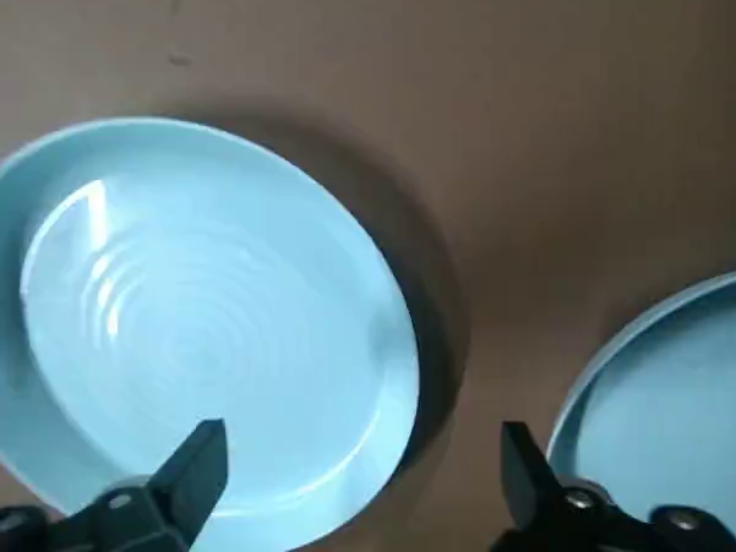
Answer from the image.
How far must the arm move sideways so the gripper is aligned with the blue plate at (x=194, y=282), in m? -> 0.072 metres to the left.
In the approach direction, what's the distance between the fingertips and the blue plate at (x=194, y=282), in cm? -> 3.9 centimetres.
